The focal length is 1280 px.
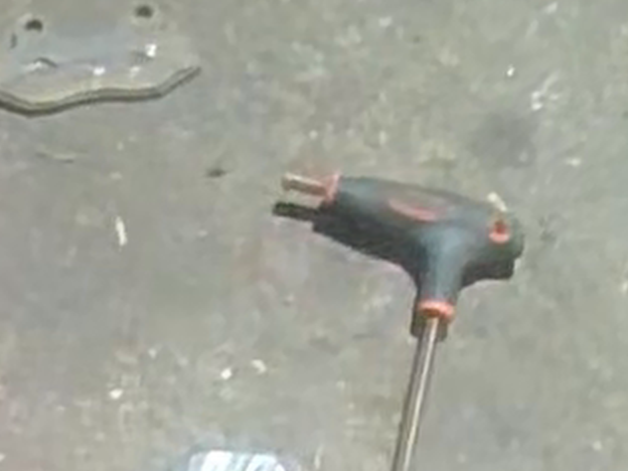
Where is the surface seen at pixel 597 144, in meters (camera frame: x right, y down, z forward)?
(0.098, -0.032, 0.441)

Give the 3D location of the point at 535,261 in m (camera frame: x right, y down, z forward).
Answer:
(0.073, 0.008, 0.423)

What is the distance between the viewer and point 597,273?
42.4cm

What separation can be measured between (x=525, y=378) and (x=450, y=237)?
0.050 metres

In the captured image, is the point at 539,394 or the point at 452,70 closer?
the point at 539,394

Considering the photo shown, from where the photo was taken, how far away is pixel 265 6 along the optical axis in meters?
0.459

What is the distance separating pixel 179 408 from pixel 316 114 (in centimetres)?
11.2

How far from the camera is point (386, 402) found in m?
0.400

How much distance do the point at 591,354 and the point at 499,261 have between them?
42 millimetres

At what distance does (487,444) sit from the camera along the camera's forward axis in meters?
0.396

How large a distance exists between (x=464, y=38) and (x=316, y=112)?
0.202ft

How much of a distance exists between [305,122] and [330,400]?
0.099 m

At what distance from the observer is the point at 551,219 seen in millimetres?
430

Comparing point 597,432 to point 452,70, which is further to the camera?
point 452,70

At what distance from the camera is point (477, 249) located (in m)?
0.407

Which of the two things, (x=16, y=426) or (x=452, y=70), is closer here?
(x=16, y=426)

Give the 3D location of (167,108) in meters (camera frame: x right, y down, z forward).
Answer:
(-0.051, -0.044, 0.444)

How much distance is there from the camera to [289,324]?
0.412 metres

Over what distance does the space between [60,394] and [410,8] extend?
0.184 meters

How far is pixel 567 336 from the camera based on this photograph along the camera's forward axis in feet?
1.358

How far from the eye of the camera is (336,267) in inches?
16.59
